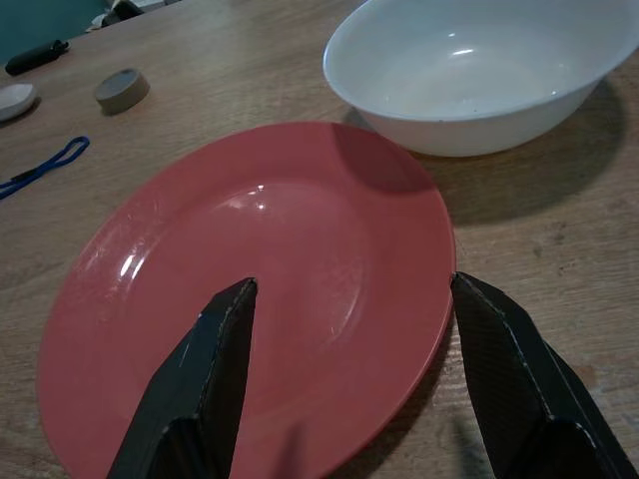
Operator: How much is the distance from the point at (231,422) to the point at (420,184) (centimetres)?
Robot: The estimated distance from the point at (420,184) to the point at (231,422) is 15.4cm.
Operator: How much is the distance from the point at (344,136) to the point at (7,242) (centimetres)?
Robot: The estimated distance from the point at (7,242) to the point at (344,136) is 28.1cm.
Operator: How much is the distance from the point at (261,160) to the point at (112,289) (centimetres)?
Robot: The estimated distance from the point at (112,289) to the point at (261,160) is 12.0cm.
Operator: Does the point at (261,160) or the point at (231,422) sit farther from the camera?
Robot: Of the pair the point at (261,160) and the point at (231,422), the one farther out is the point at (261,160).
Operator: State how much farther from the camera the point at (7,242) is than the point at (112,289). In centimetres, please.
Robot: From the viewpoint, the point at (7,242) is farther than the point at (112,289) by approximately 7.9cm.
